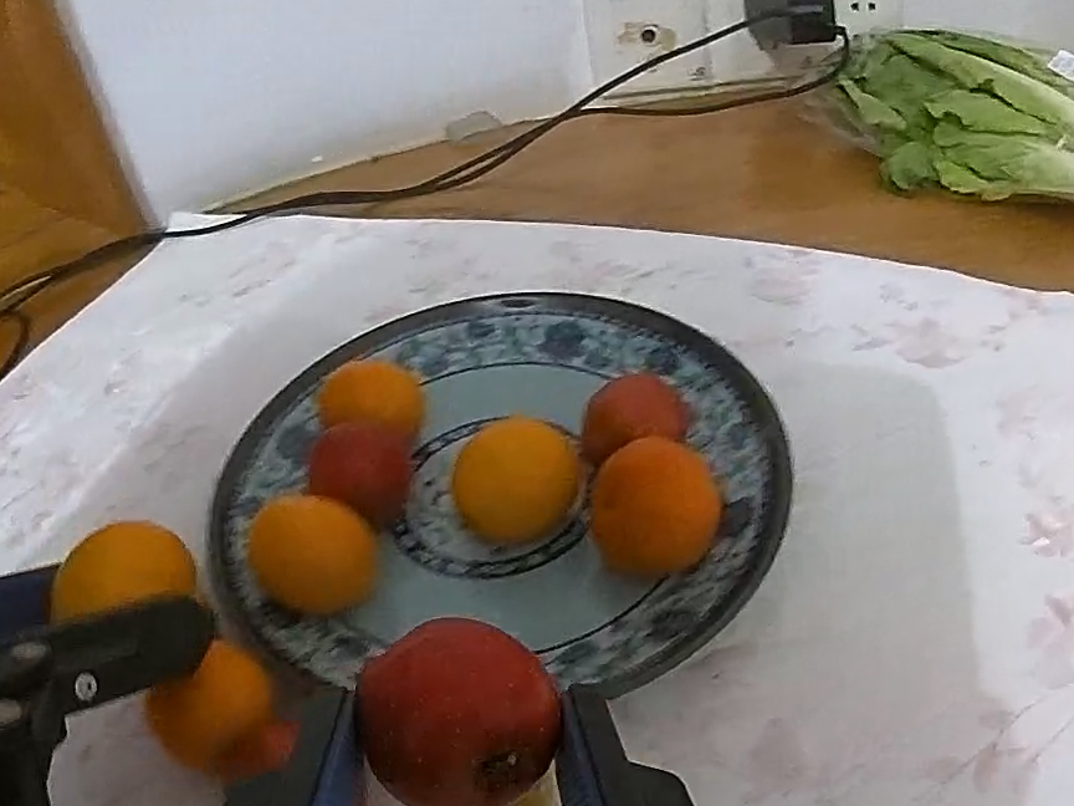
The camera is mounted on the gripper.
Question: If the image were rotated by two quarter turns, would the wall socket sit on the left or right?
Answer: left

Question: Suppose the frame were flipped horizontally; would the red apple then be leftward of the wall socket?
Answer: no

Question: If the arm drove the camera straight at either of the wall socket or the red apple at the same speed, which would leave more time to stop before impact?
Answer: the wall socket

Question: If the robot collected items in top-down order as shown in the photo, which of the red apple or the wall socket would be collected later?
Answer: the red apple

